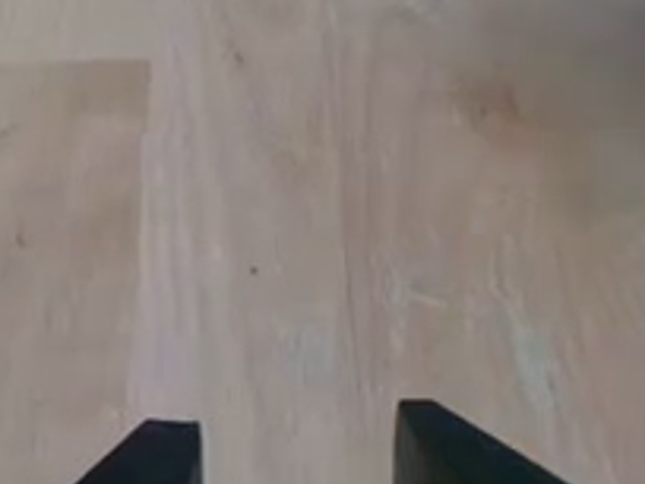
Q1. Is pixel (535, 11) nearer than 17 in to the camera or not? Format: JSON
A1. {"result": true}

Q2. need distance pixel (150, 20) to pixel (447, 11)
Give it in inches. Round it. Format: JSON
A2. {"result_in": 3}

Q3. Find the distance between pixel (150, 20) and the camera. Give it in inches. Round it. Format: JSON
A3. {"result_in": 11}

